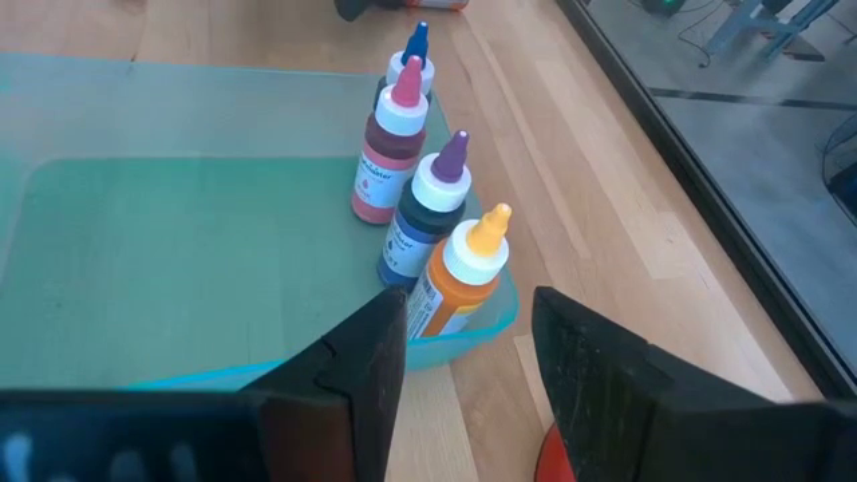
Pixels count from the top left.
Q: Please say distance from gripper finger tip until the yellow-orange bottle @ x=459, y=279. Report lengths in millimetres. No need to be exact.
A: approx. 89 mm
Q: Please say distance from gripper finger tip until the translucent teal tray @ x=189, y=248. Report lengths in millimetres. No need to be exact.
A: approx. 212 mm
Q: Please say distance from gripper finger tip until the pink bottle @ x=397, y=119. Report lengths in millimetres. No need to be exact.
A: approx. 152 mm
